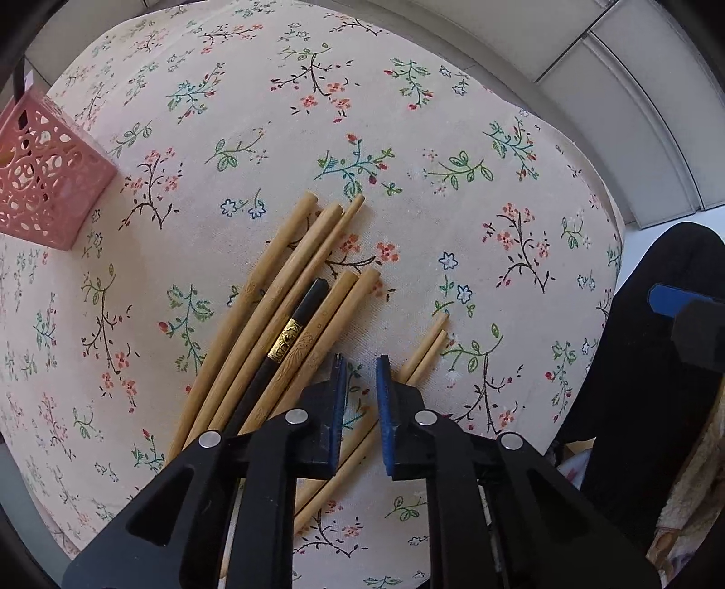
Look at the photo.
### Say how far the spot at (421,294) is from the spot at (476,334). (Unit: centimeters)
About 3.7 cm.

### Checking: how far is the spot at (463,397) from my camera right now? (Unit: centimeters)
About 13.1 cm.

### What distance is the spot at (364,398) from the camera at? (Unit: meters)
About 0.126 m.

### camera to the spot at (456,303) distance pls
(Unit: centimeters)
About 13.5 cm.

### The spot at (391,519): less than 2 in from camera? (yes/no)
No.

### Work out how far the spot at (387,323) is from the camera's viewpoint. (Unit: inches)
About 5.1 in.

